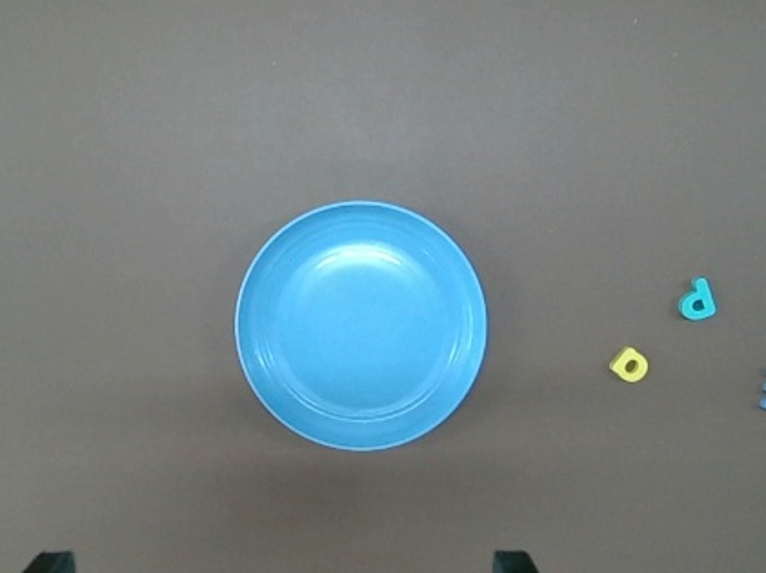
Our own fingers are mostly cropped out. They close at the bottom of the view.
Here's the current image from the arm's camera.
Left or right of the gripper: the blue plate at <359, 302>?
right

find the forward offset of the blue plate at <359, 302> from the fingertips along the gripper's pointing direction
around 0.410 meters

